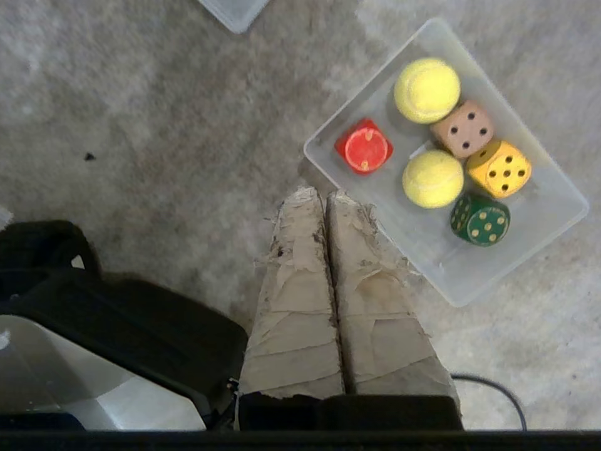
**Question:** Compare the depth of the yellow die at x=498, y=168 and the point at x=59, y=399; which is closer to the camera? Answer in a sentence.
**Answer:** Of the point at x=59, y=399 and the yellow die at x=498, y=168, the one nearer the lens is the point at x=59, y=399.

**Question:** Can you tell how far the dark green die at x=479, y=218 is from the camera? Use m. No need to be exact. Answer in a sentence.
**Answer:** The dark green die at x=479, y=218 appears at a camera distance of 0.46 metres.

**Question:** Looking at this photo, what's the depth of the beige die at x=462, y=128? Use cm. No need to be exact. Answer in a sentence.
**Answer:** Looking through the camera, the beige die at x=462, y=128 is about 42 centimetres away.

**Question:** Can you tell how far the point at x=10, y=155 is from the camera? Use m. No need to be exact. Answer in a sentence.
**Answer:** Seen from the camera, the point at x=10, y=155 lies at a depth of 0.49 metres.

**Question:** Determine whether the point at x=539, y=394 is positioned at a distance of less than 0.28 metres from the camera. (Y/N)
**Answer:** N

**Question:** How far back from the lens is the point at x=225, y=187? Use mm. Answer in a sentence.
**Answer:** Looking through the camera, the point at x=225, y=187 is about 504 millimetres away.

